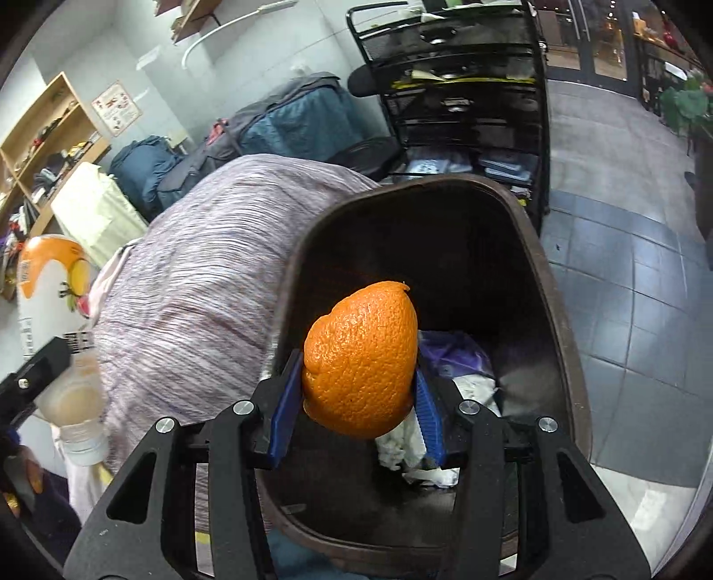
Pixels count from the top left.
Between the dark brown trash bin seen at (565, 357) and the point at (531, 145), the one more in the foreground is the dark brown trash bin seen at (565, 357).
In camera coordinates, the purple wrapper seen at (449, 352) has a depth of 15.4 inches.
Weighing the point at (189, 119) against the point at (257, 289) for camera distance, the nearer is the point at (257, 289).
